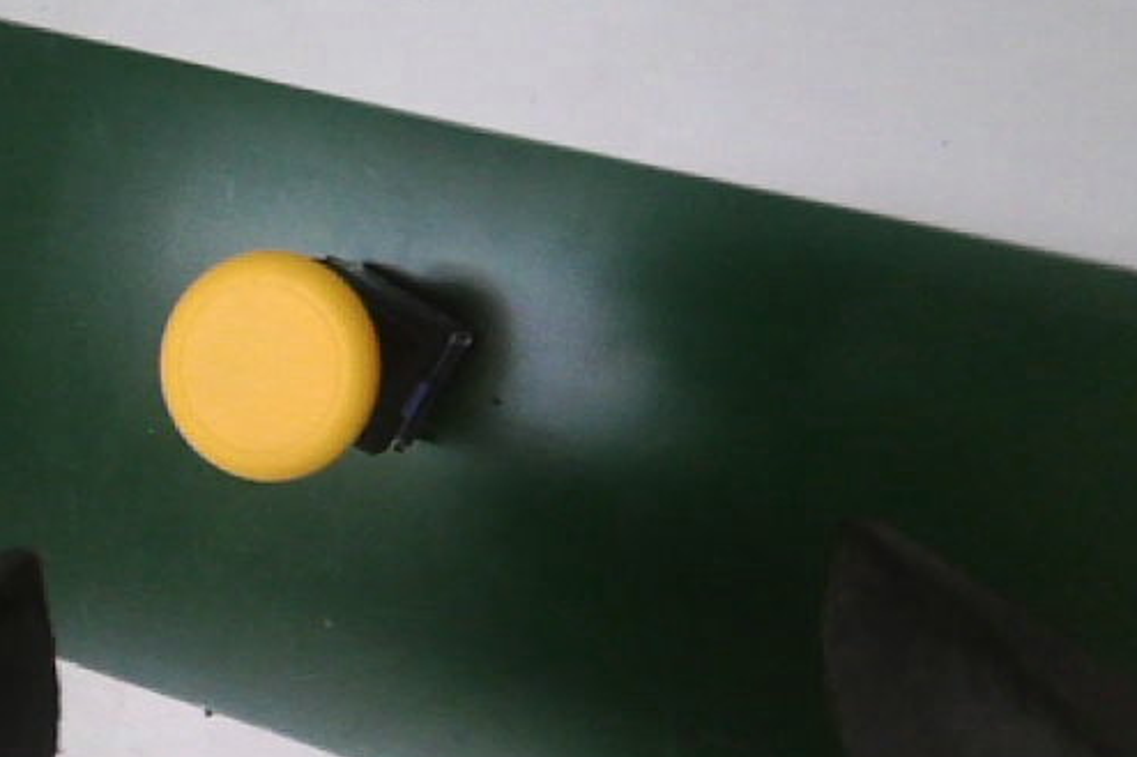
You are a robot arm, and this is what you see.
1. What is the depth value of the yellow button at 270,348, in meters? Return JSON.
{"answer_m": 0.18}
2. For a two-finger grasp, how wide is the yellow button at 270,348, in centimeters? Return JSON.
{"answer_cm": 4}
